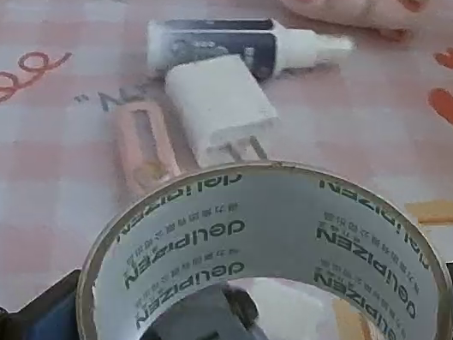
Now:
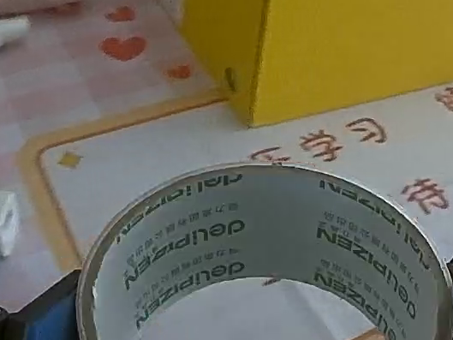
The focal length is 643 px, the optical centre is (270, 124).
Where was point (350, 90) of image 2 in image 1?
out of view
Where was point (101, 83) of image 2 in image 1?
[428, 151]
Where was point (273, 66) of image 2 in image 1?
out of view
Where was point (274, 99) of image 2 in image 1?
out of view
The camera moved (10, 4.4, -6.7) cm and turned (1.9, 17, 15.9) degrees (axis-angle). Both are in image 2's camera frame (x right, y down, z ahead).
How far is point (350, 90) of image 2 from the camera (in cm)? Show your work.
Match in image 1: out of view, so can't triangulate
Depth by eye ≈ 42.6 cm
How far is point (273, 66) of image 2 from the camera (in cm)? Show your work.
Match in image 1: out of view, so can't triangulate
Depth by eye ≈ 37.9 cm
